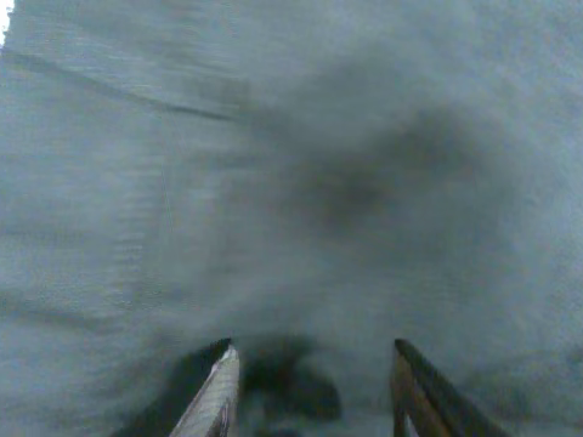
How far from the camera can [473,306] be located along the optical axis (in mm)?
132

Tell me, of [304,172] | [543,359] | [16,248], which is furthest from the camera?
[543,359]

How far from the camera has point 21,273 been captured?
3.70 inches

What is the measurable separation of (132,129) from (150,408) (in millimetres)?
71

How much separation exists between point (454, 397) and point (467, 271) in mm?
77

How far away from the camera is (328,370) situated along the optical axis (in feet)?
0.380

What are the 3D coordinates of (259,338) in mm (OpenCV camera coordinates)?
(-9, 33, 111)

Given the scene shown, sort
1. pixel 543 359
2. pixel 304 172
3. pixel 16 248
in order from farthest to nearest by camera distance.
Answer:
pixel 543 359 → pixel 304 172 → pixel 16 248

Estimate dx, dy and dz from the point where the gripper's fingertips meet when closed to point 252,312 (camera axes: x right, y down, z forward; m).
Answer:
(-0.016, -0.008, 0.016)

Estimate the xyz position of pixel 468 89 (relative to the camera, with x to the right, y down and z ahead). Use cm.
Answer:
(6.1, -4.5, 13.3)

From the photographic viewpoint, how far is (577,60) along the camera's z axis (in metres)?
0.151

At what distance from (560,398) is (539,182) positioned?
0.081 m

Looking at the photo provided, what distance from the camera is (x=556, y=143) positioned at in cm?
14.5

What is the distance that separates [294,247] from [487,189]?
0.074 m

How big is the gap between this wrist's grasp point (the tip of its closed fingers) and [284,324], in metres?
0.020

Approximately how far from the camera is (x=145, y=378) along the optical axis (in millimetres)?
102

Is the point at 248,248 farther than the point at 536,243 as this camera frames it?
No

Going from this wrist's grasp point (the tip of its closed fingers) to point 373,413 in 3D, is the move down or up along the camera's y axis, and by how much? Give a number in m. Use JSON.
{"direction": "down", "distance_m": 0.026}

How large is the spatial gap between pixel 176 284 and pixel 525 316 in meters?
0.121

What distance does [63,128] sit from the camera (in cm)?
9.9

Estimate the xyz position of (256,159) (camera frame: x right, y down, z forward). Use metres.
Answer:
(-0.010, -0.017, 0.113)

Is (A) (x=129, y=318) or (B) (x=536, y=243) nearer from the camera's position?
(A) (x=129, y=318)

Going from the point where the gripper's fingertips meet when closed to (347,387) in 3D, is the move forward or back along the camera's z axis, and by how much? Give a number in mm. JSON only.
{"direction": "forward", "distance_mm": 22}

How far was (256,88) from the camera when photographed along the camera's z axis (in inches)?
4.40

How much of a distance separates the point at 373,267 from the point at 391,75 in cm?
6.1

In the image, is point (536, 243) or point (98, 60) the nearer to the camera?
point (98, 60)

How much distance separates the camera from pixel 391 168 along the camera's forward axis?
12.5cm
